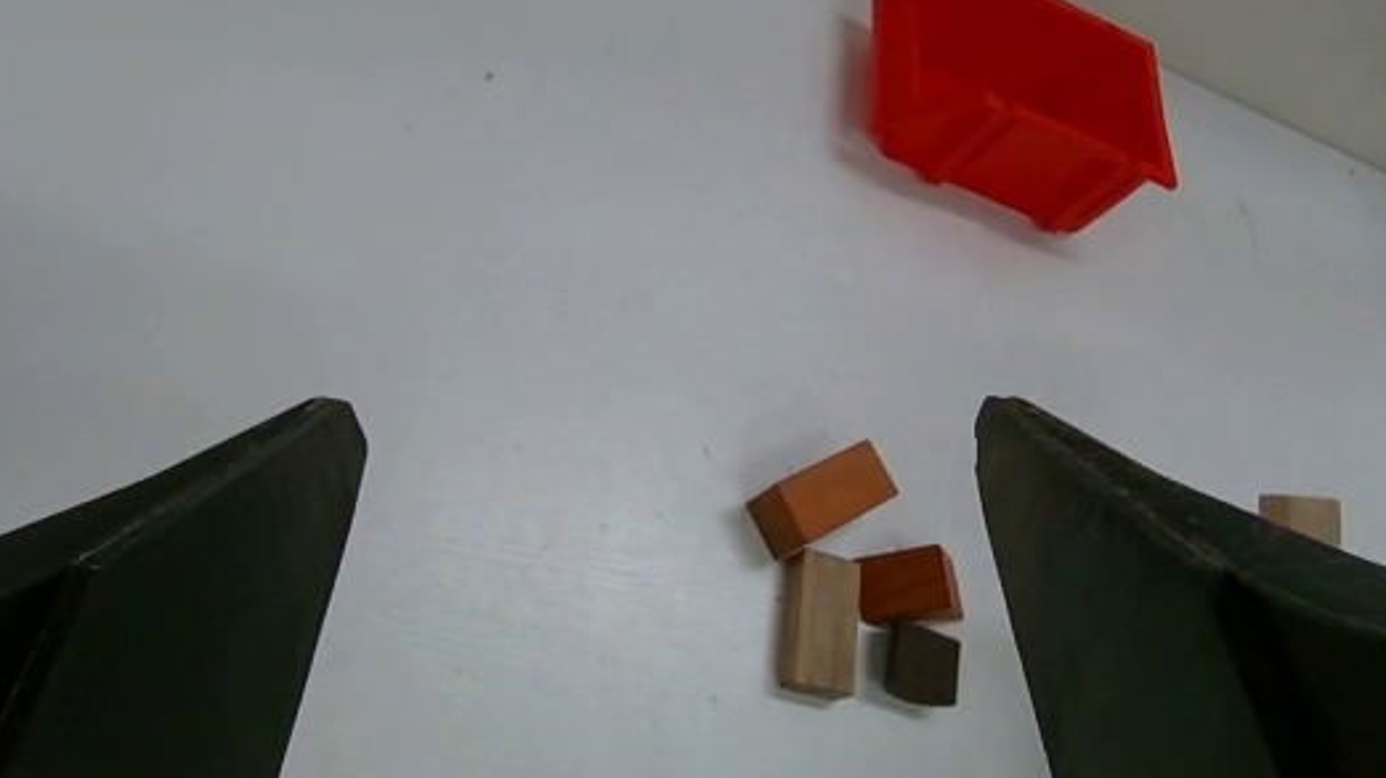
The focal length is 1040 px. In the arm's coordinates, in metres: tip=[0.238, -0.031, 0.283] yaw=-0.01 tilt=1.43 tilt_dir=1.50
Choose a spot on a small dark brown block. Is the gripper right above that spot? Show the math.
Small dark brown block: pixel (922, 673)
Where the gripper would land: (369, 713)
Error right in the picture ≈ 0.232 m
Error up in the picture ≈ 0.030 m
Picture right, in the arm's axes = (cos(yaw), sin(yaw)) = (cos(-0.01), sin(-0.01)) = (1.000, -0.010)
Picture up, in the arm's axes = (-sin(yaw), cos(yaw)) = (0.010, 1.000)
Move = error right · picture right + error up · picture up = 0.232 · (1.000, -0.010) + 0.030 · (0.010, 1.000) = (0.232, 0.028) m
Goal = tip + move = (0.238, -0.031) + (0.232, 0.028) = (0.470, -0.003) m
Length of the move = √(0.232² + 0.028²) = 0.234 m
Lined up (within 0.02 m)? 0.234 ≥ 0.02, so no
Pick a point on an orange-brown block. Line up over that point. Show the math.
Orange-brown block: pixel (835, 489)
Where the gripper would land: (369, 713)
Error right in the picture ≈ 0.184 m
Error up in the picture ≈ 0.104 m
Picture right, in the arm's axes = (cos(yaw), sin(yaw)) = (cos(-0.01), sin(-0.01)) = (1.000, -0.010)
Picture up, in the arm's axes = (-sin(yaw), cos(yaw)) = (0.010, 1.000)
Move = error right · picture right + error up · picture up = 0.184 · (1.000, -0.010) + 0.104 · (0.010, 1.000) = (0.185, 0.102) m
Goal = tip + move = (0.238, -0.031) + (0.185, 0.102) = (0.423, 0.071) m
Length of the move = √(0.185² + 0.102²) = 0.211 m
Lined up to begin with (within 0.02 m)? 0.211 ≥ 0.02, so no
